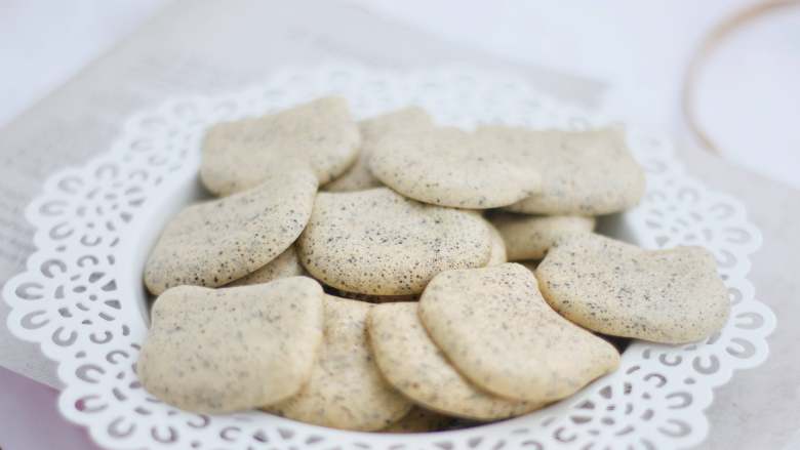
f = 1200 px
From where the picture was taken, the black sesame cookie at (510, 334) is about 0.31 meters away.
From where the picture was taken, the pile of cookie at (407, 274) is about 0.33 meters away.
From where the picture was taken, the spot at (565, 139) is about 0.39 meters away.
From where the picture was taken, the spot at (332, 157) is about 0.37 meters away.
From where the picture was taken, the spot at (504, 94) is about 0.43 meters away.
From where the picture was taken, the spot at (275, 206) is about 0.34 meters away.
